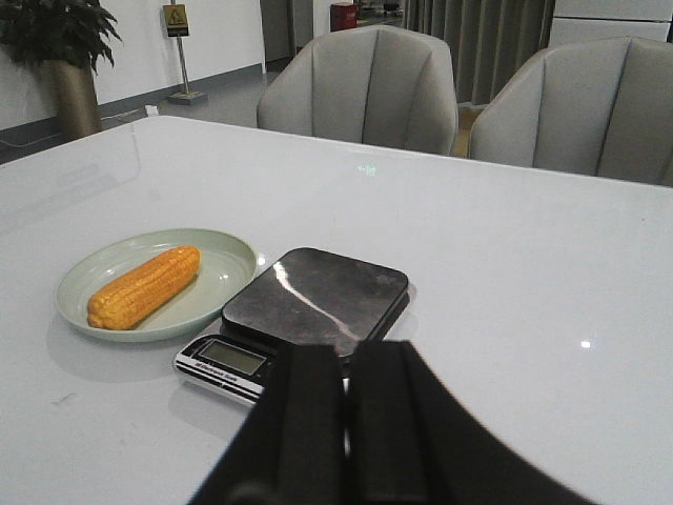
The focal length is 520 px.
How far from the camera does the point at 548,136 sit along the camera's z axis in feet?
3.555

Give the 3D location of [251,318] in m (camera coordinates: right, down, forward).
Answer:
(-0.070, 0.067, 0.448)

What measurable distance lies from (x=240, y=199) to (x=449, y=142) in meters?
0.517

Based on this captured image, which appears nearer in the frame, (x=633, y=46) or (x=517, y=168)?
(x=517, y=168)

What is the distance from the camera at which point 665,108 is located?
972 mm

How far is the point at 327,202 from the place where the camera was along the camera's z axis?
75.3 cm

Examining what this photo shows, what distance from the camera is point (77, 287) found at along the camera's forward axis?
1.753ft

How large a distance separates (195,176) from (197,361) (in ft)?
1.623

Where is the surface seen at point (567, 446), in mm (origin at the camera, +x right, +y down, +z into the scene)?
(167, 147, 373)

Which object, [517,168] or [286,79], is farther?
[286,79]

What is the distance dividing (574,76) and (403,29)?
40.0 cm

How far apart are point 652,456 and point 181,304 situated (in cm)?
41.4

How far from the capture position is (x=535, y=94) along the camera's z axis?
1.072 metres

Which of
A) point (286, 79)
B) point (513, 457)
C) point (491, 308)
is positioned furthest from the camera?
point (286, 79)

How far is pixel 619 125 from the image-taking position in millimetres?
1034

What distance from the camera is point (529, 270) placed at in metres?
0.579

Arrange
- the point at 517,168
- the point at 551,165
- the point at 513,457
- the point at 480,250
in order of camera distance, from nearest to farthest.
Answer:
the point at 513,457 → the point at 480,250 → the point at 517,168 → the point at 551,165

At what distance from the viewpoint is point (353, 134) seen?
50.94 inches

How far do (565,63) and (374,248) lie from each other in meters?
0.704

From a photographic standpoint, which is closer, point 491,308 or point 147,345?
point 147,345

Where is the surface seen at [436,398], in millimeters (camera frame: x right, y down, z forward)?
(18, 28, 91)

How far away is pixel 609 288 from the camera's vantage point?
547 mm

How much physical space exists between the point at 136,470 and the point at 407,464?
13.51 inches
